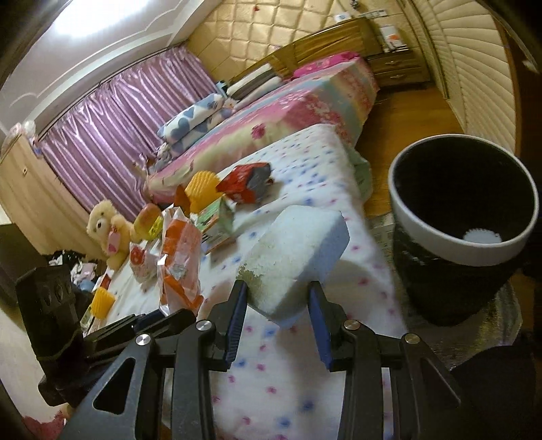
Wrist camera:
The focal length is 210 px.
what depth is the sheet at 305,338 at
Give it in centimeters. 12 centimeters
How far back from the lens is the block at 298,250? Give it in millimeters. 124 millimeters
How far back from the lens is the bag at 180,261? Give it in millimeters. 161 millimeters
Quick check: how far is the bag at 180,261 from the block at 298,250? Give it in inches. 4 inches
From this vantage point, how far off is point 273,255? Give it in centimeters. 13 centimeters
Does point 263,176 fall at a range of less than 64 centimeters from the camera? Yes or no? yes
